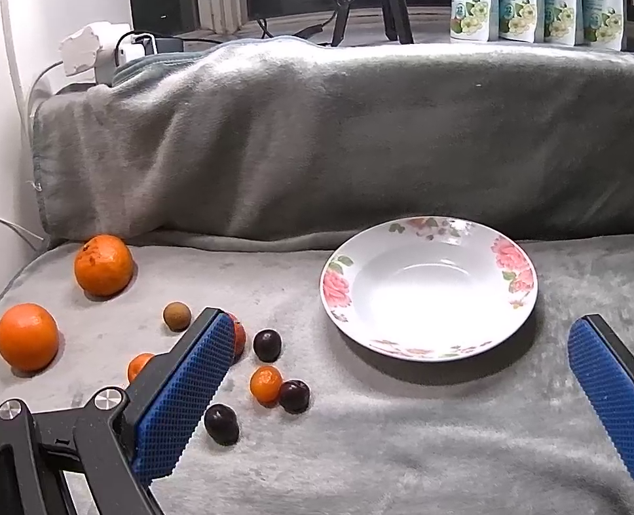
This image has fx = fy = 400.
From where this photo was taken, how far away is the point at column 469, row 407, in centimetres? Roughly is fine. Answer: 25
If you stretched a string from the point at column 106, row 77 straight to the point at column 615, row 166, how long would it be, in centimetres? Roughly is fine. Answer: 59
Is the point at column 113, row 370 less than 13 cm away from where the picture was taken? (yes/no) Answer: No
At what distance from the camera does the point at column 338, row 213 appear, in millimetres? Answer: 413
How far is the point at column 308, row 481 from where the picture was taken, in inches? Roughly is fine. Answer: 9
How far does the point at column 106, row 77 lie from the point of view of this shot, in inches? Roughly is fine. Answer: 16
